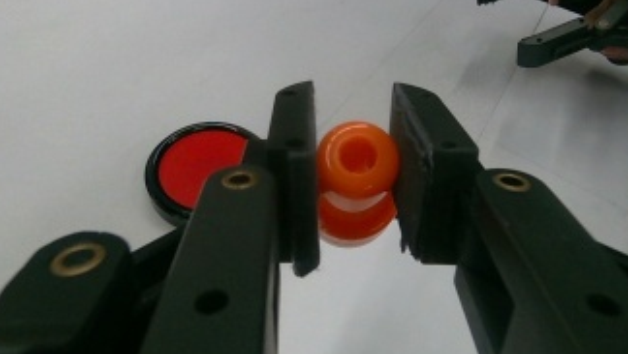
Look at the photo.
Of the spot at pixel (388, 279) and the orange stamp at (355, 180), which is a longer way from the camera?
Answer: The spot at pixel (388, 279).
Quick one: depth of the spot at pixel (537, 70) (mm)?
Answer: 351 millimeters.
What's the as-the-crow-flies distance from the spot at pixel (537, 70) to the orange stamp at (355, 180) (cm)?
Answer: 32.4 centimeters.
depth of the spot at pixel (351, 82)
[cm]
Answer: 30.8 centimeters.
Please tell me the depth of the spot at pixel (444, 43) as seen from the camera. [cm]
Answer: 35.7 centimeters.
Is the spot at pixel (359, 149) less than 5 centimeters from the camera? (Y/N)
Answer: N.
